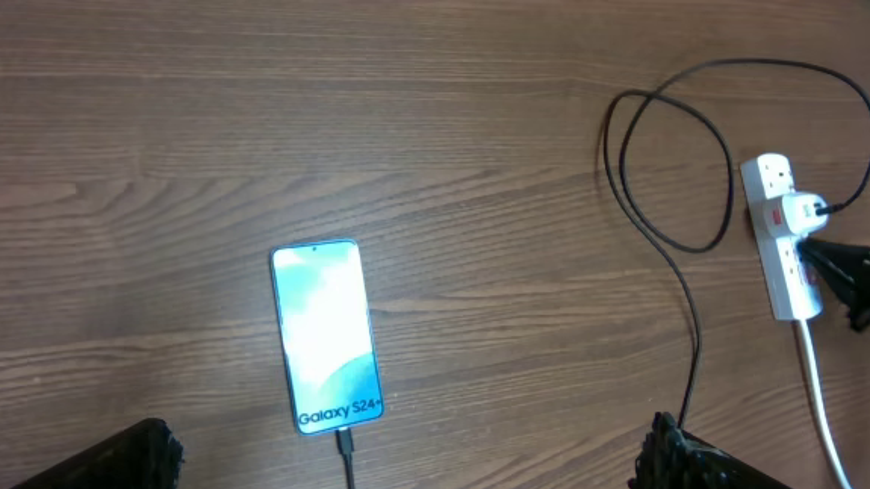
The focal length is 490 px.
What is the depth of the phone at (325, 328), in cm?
41.6
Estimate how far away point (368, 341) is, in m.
0.43
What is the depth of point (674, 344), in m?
0.55
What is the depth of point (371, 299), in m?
0.45
